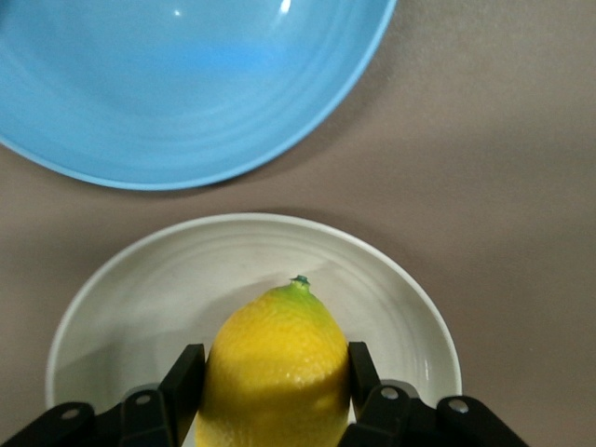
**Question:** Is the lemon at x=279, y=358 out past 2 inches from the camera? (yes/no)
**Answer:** yes

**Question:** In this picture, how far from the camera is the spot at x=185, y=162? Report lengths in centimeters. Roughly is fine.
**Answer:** around 15 centimeters

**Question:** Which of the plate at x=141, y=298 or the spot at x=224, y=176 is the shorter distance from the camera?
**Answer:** the spot at x=224, y=176

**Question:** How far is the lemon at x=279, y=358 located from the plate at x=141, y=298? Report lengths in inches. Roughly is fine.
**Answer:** around 3 inches

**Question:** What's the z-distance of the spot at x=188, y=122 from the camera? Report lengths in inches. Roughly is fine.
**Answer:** around 6 inches

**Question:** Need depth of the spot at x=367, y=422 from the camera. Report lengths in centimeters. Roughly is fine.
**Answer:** around 9 centimeters

